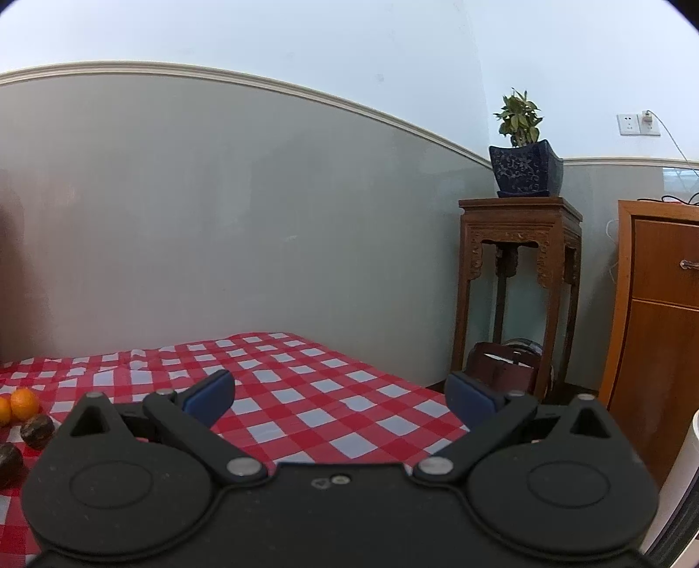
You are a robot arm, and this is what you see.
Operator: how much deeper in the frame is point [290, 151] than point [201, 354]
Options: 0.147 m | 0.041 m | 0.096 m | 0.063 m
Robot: 0.147 m
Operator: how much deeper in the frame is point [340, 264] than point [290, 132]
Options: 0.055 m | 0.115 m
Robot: 0.115 m
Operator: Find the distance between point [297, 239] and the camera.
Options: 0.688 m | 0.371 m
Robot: 0.688 m
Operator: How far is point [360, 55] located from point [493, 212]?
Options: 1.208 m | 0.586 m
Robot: 0.586 m
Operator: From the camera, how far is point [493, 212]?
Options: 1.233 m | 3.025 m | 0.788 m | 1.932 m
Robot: 0.788 m
